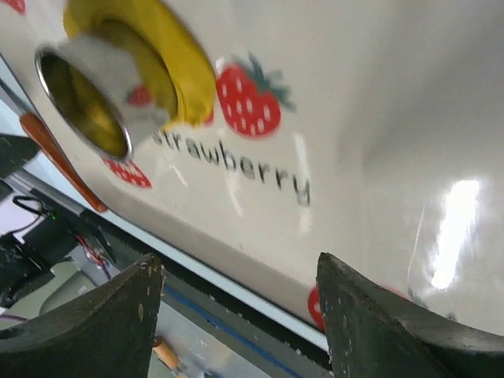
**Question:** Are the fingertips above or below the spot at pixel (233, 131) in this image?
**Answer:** The fingertips appear below the spot at pixel (233, 131) in the image.

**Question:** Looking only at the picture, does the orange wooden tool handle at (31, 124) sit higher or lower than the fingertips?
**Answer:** The orange wooden tool handle at (31, 124) is higher in the picture.

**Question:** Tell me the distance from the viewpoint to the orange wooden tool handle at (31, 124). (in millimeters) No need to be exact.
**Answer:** 353 mm.

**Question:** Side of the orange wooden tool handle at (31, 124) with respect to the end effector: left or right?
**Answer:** It's left for the orange wooden tool handle at (31, 124).

